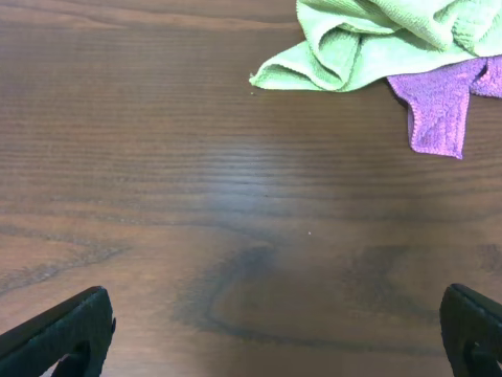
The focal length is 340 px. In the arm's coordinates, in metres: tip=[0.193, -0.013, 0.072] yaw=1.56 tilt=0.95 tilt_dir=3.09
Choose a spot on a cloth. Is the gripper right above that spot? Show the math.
Cloth: pixel (374, 38)
Going straight down, the gripper lands at: (259, 341)
Offset right in the picture ≈ 0.079 m
Offset up in the picture ≈ 0.204 m
Picture right, in the arm's axes = (cos(yaw), sin(yaw)) = (cos(1.56), sin(1.56)) = (0.011, 1.000)
Picture up, in the arm's axes = (-sin(yaw), cos(yaw)) = (-1.000, 0.011)
Move = offset right × picture right + offset up × picture up = 0.079 × (0.011, 1.000) + 0.204 × (-1.000, 0.011) = (-0.203, 0.081) m
Goal = tip + move = (0.193, -0.013) + (-0.203, 0.081) = (-0.010, 0.068) m
Distance to move = √((-0.203)² + 0.081²) = 0.219 m
Lined up (within 0.02 m)? 0.219 ≥ 0.02, so no
